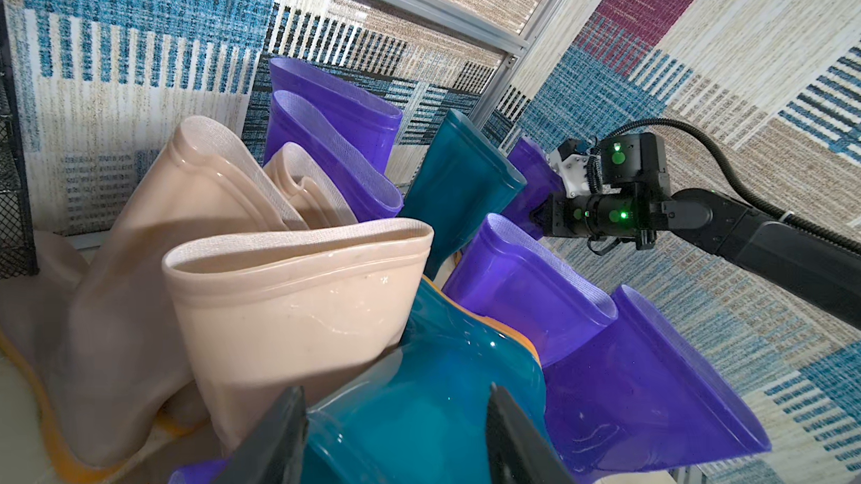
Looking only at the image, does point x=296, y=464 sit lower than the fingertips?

Yes.

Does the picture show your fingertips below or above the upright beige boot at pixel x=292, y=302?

Below.

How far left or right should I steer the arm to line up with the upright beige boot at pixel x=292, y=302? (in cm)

6.0 left

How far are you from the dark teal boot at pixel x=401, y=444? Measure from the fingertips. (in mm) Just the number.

103

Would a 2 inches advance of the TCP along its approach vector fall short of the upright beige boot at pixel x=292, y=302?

Yes.

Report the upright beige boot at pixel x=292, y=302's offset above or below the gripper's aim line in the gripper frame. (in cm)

5.0 down

